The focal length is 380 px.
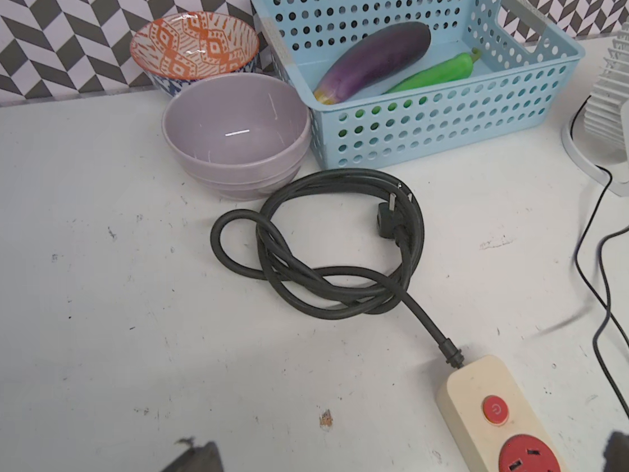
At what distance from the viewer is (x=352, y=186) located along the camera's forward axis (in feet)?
1.139

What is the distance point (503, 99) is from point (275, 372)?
1.040 feet

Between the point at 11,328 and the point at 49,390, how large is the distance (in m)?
0.059

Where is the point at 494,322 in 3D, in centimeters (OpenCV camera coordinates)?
(14.3, 6.4, 28.2)

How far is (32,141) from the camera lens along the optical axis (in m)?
0.411

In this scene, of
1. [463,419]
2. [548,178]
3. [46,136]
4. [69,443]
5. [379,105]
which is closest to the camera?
[463,419]

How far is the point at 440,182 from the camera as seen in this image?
364 millimetres

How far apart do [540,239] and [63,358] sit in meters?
0.389

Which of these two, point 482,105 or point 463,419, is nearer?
point 463,419

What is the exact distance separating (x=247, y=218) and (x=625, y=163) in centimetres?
40.5

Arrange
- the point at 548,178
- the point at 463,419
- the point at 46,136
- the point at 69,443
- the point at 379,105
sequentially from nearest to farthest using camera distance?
the point at 463,419, the point at 69,443, the point at 379,105, the point at 548,178, the point at 46,136

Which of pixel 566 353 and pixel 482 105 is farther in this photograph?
pixel 482 105

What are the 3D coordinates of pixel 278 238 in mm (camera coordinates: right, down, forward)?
(-26, 2, 309)

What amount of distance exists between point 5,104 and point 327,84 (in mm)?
365

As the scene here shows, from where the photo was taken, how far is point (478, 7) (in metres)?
0.471

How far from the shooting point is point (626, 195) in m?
0.348

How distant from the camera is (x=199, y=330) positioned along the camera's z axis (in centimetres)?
29.2

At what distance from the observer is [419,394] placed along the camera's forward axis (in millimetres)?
256

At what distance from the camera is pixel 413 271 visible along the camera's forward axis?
30.9 centimetres

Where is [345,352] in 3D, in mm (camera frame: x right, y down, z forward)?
(25, 79, 276)

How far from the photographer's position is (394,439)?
0.795 ft

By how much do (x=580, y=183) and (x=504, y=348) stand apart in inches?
8.25

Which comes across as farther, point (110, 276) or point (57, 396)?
point (110, 276)
